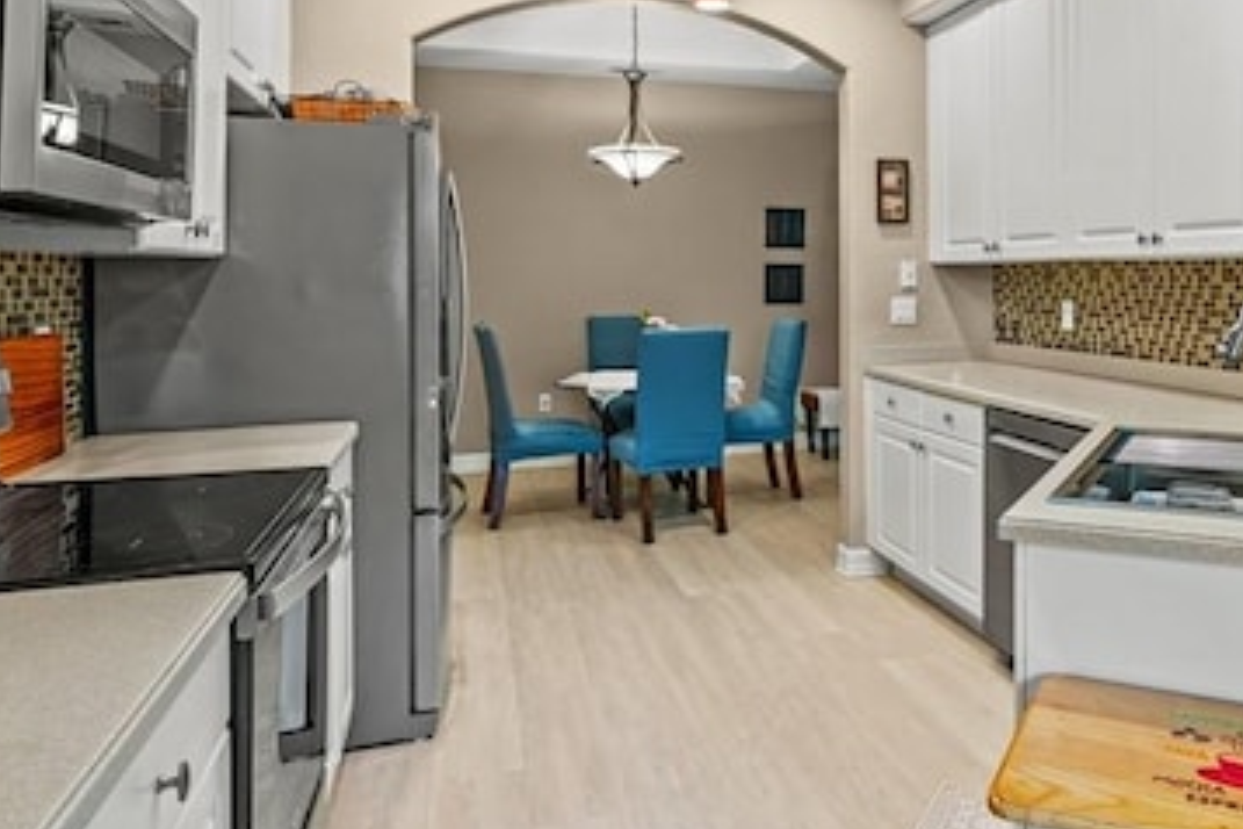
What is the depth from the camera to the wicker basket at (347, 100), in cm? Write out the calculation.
Edge pixels: (287, 105), (408, 105)
Physical size across the line of sight ≈ 34.6 cm
Size in the image = 408 - 287 = 121 px
Focal length ≈ 980 px
Distance = focal length · physical size / size in the image = 980 · 34.6 / 121 = 280.2 cm
